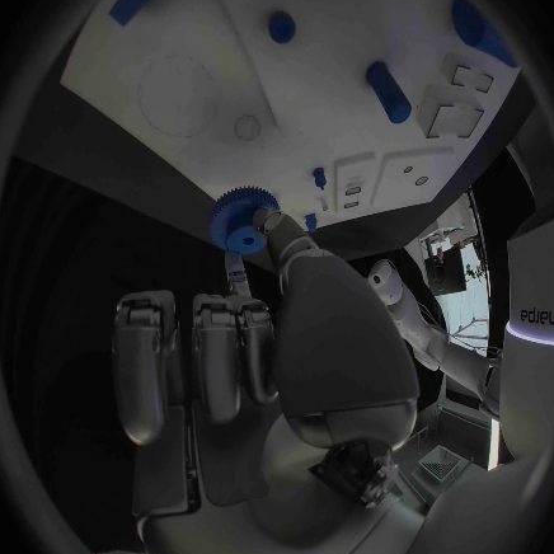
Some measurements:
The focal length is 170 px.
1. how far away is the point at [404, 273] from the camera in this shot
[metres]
Estimated at 1.242 m.
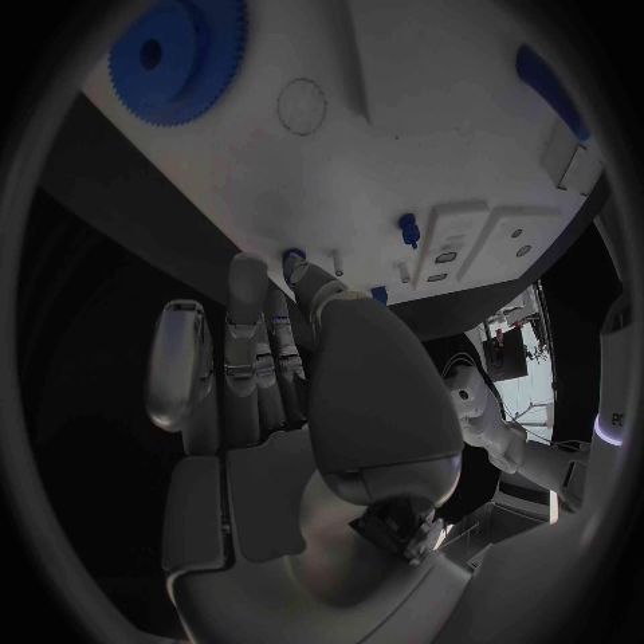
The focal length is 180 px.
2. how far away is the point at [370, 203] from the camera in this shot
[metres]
Estimated at 0.114 m.
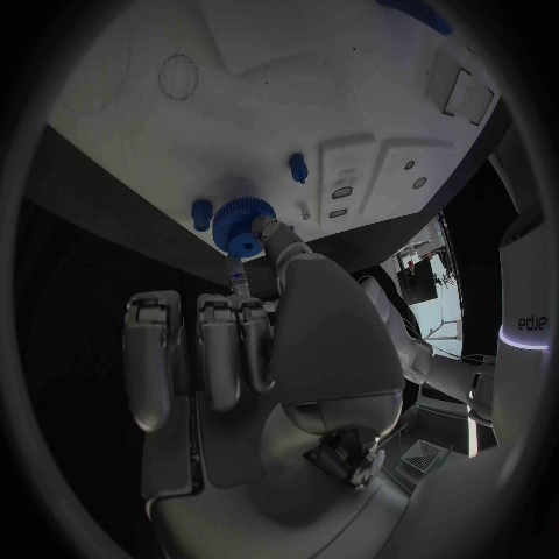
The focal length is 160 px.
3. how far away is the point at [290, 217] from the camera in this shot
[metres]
Estimated at 0.203 m.
